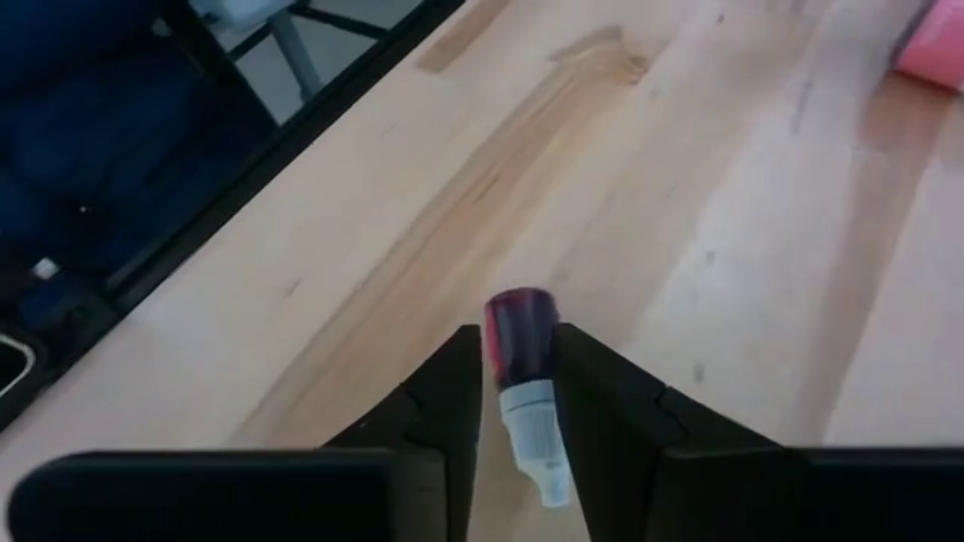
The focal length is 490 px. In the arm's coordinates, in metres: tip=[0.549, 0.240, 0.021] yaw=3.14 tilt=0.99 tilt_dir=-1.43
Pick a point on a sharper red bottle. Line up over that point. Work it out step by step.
Sharper red bottle: at (523, 362)
Spot straight below the gripper: (528, 360)
Error right in the image ≈ -0.001 m
Error up in the image ≈ 0.000 m
Image right, in the arm's axes = (cos(yaw), sin(yaw)) = (cos(3.14), sin(3.14)) = (-1.000, 0.002)
Image up, in the arm's axes = (-sin(yaw), cos(yaw)) = (-0.002, -1.000)
Move = error right × image right + error up × image up = -0.001 × (-1.000, 0.002) + 0.000 × (-0.002, -1.000) = (0.001, 0.000) m
Target = tip + move = (0.549, 0.240) + (0.001, 0.000) = (0.550, 0.240) m
Length of the move = √(0.001² + 0.000²) = 0.001 m
Already lined up (within 0.02 m)? 0.001 < 0.02, so yes
